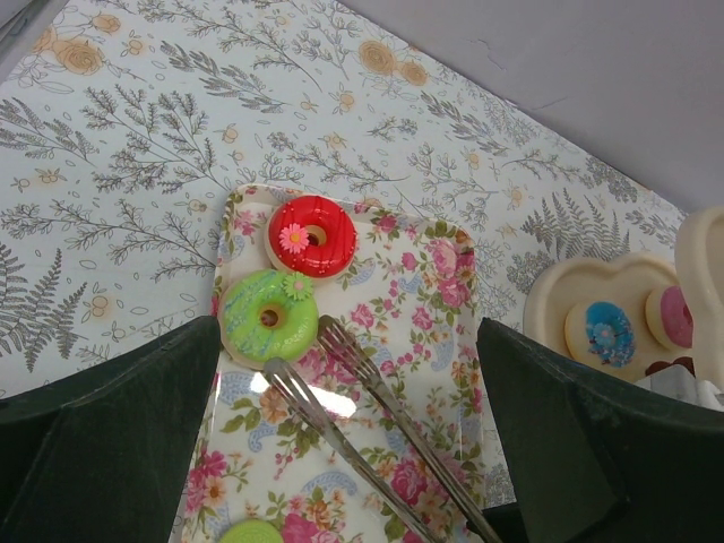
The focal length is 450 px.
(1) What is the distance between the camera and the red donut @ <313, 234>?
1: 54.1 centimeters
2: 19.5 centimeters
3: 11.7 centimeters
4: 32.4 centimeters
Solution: 4
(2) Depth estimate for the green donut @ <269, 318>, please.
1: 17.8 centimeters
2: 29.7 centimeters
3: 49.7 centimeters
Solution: 2
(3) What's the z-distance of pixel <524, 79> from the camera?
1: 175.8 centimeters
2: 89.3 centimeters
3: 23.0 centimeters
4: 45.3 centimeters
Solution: 4
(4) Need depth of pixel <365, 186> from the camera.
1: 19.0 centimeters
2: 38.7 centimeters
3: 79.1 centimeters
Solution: 2
